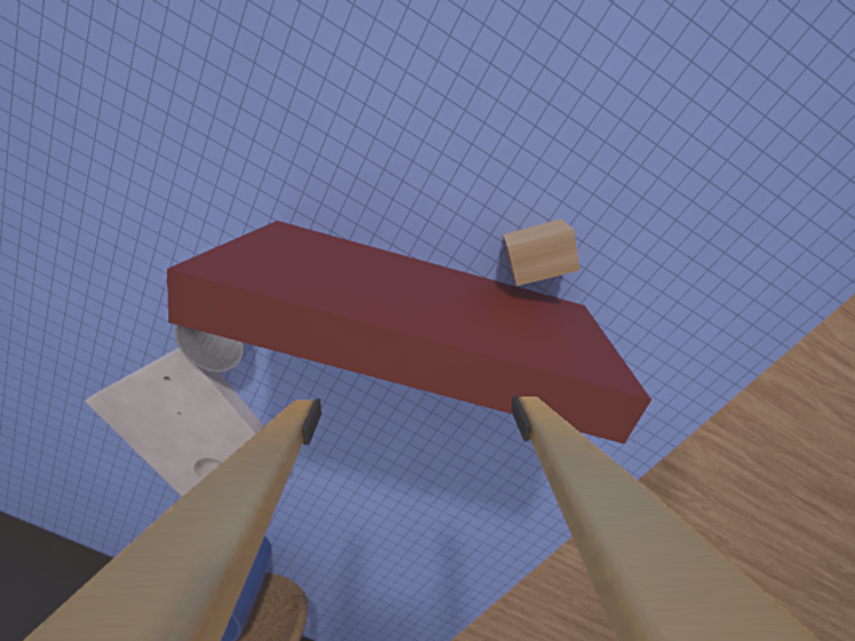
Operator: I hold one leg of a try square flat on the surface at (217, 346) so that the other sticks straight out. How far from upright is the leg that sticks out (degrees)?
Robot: 0°
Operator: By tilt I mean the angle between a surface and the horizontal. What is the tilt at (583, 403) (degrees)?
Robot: 0°
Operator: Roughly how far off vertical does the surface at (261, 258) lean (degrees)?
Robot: 0°
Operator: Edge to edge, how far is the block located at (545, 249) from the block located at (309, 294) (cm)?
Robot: 1.0 centimetres
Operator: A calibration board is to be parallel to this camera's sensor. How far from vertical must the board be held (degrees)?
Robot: 65°
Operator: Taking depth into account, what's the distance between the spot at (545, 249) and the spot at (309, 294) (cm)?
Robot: 13.4 centimetres
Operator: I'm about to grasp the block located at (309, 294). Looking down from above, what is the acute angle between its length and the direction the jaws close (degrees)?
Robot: 14°
